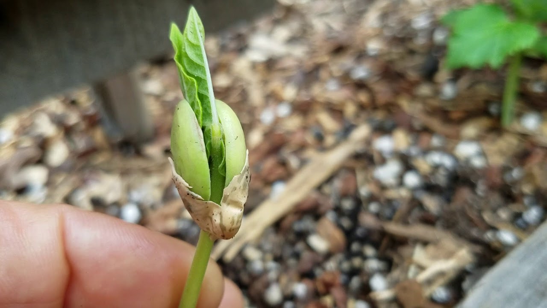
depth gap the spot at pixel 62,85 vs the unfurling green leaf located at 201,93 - 0.055 m.
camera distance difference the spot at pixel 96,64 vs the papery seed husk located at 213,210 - 0.054 m.
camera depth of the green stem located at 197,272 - 0.122 m.
